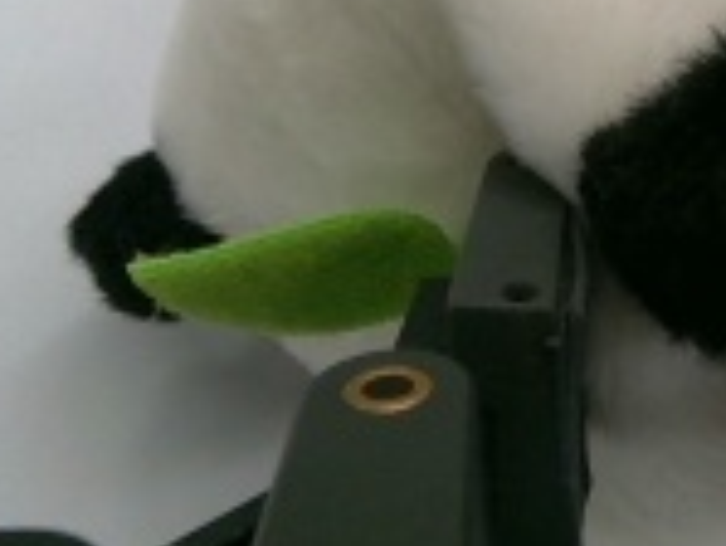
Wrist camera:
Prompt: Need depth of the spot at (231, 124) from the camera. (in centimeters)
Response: 12.8 cm

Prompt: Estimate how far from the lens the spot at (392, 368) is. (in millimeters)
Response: 76 mm

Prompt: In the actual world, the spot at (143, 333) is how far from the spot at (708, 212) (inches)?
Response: 4.8 in

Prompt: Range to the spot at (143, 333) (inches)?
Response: 7.2 in

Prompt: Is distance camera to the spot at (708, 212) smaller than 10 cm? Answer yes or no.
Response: yes

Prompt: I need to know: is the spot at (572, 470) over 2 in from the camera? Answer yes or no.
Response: yes

